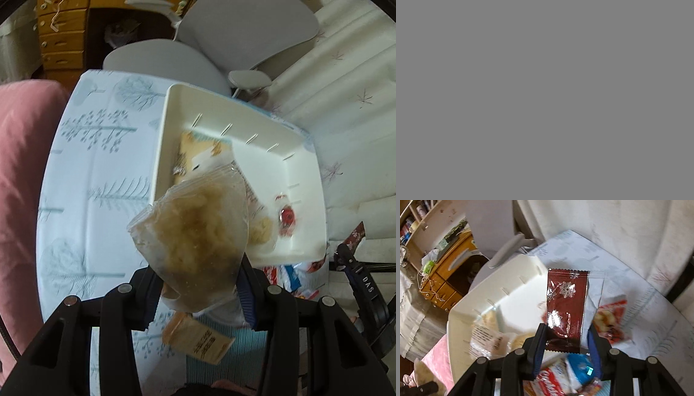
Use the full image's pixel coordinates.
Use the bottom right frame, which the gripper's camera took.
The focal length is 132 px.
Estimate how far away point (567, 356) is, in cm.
19.5
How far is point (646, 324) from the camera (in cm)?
22.0
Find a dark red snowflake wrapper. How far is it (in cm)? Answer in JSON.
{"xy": [565, 307], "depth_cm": 10.9}
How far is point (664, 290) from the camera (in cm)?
24.0
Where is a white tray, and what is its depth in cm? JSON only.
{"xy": [464, 314], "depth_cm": 29.3}
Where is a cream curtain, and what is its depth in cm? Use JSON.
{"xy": [619, 204], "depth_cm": 21.4}
